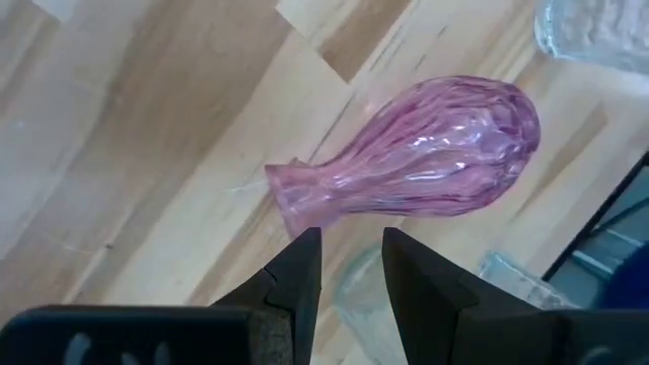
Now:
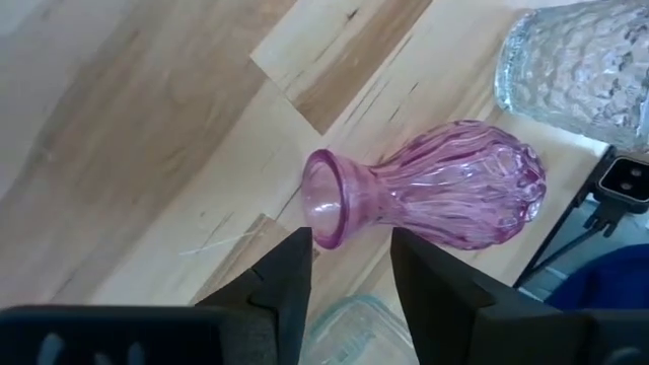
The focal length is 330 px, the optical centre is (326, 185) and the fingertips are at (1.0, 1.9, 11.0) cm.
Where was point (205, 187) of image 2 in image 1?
[243, 130]
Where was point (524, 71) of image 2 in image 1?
[567, 8]
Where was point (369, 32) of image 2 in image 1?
out of view
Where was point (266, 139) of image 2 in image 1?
[294, 86]
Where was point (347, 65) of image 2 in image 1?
[370, 11]
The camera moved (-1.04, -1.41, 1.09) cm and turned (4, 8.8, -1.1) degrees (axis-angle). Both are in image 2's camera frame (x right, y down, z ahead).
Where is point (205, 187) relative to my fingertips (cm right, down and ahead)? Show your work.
In image 1: (243, 130)
Lens distortion: small
Without the rotation = (243, 130) rotated by (-4, -8.8, 1.1) degrees = (188, 149)
Disparity in y = 149 - 187 = -38 px
Pixels from centre = 149 - 185 = -36 px
Depth = (focal length · move down - pixels from centre · move ahead) / disparity = (330 · (-1.41) - (-36) · 1.09) / (-38) = (-465.3 - (-39.24)) / (-38) = -426.06 / (-38) = 11.2 cm
Right of the camera = (x - centre x) · depth / focal length = (205 - 326) · 11.2 / 330 = -4.1 cm
Down from the camera = (y - centre y) · depth / focal length = (187 - 185) · 11.2 / 330 = 0.1 cm
From the fingertips = (right, down, depth) - fingertips = (-4.1, 0.1, 11.2) - (1.0, 1.9, 11.0) = (-5.1, -1.8, 0.2) cm
Would the fingertips close on that exact spot? no
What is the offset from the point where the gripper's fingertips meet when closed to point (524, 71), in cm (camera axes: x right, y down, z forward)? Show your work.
In image 1: (567, 8)
Lens distortion: small
Without the rotation = (567, 8) rotated by (-4, -8.8, 1.1) degrees = (493, 54)
Disparity in x = 493 - 524 = -31 px
Pixels from centre = 493 - 326 = 167 px
Depth = (focal length · move right - pixels from centre · move ahead) / disparity = (330 · (-1.04) - 167 · 1.09) / (-31) = (-343.2 - 182.03) / (-31) = -525.23 / (-31) = 16.9 cm
Right of the camera ≈ 10.3 cm
Down from the camera ≈ -5.9 cm
From the fingertips = (right, down, depth) - fingertips = (10.3, -5.9, 16.9) - (1.0, 1.9, 11.0) = (9.3, -7.8, 5.9) cm
Would the fingertips close on that exact spot? no
